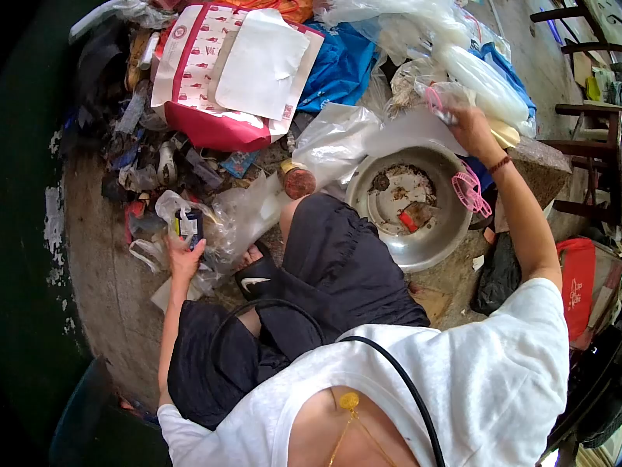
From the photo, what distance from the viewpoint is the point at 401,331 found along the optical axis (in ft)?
0.796

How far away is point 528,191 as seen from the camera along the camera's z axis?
23.1 cm

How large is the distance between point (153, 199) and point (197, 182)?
14.9cm

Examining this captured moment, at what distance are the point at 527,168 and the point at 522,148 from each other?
5.9 cm

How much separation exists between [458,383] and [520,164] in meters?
0.628

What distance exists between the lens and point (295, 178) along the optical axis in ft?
1.549

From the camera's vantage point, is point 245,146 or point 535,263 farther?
point 245,146

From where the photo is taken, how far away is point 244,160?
555mm

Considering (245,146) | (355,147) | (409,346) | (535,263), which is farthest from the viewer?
(355,147)

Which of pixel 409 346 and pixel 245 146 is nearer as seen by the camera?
pixel 409 346

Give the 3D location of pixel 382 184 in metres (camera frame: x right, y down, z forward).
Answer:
(0.183, -0.127, 0.588)

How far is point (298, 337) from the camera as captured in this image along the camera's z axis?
11.21 inches

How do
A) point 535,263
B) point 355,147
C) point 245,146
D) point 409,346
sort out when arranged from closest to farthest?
point 409,346 → point 535,263 → point 245,146 → point 355,147

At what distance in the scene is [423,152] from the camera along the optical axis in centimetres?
48.1

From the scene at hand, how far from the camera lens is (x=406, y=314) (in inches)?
14.19

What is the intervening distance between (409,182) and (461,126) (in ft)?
0.964

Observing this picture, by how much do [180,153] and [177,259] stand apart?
284mm

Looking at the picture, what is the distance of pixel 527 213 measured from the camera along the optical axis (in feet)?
0.746

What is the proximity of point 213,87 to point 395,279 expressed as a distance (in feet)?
1.642

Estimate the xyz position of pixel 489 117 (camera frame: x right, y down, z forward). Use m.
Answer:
(0.450, -0.302, 0.434)

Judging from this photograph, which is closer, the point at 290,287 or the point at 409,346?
the point at 409,346

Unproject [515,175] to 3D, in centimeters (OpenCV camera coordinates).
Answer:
(29.5, -8.5, 24.6)

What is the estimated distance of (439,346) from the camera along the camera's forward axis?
0.602ft
